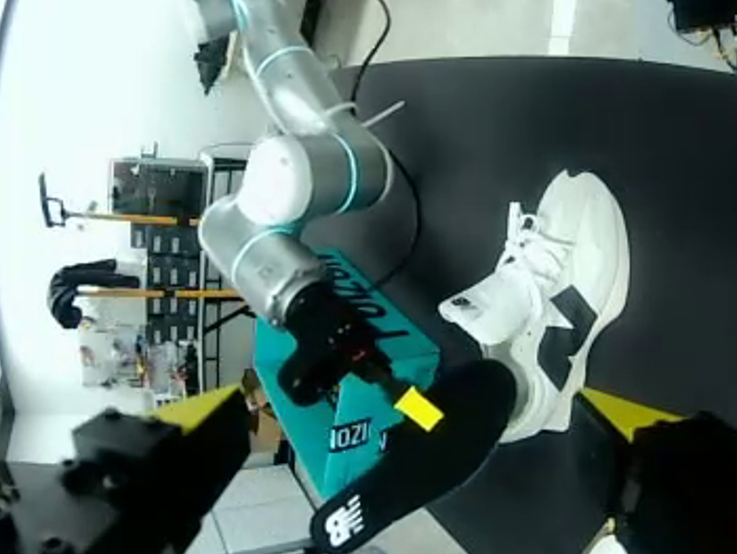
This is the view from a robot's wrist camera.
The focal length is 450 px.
Looking at this photo, is point (327, 108) farther from the camera than point (428, 548)? Nope
Which object, point (201, 346) or point (523, 430), has more distance to the camera? Reply in plain English. That would be point (201, 346).
What is the depth value of point (36, 182), in millimetres? Reply in plain English. 2447 millimeters or so.
Tell me which of point (310, 453) and point (626, 222) sits nearer to the lens. Reply in plain English. That would be point (626, 222).
What's the distance between point (523, 430) and point (36, 182), in millimetres? Reply in plain English. Around 3333 millimeters.
